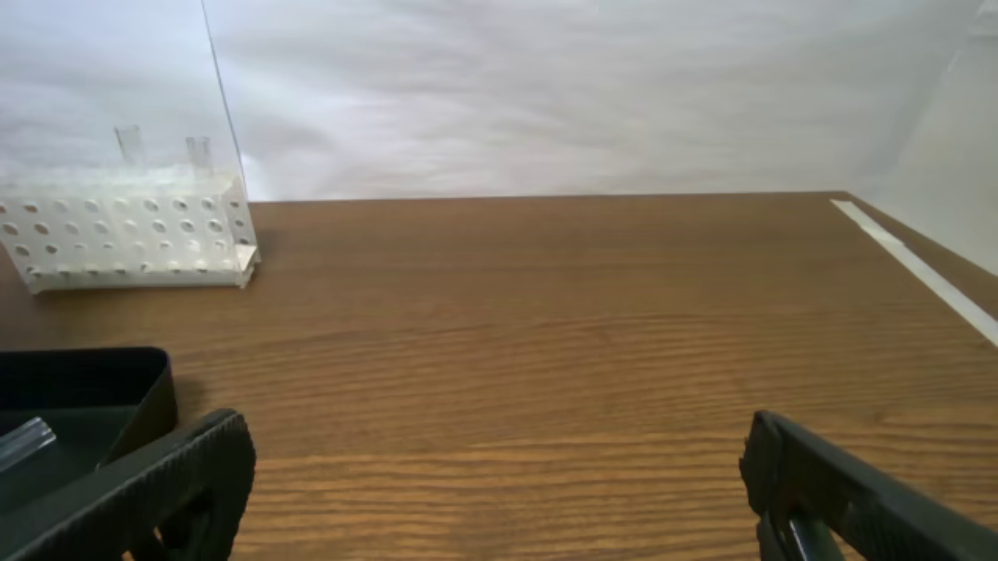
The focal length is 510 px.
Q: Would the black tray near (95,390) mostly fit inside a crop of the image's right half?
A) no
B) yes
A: A)
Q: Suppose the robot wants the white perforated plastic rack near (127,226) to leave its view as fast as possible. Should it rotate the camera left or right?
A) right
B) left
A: A)
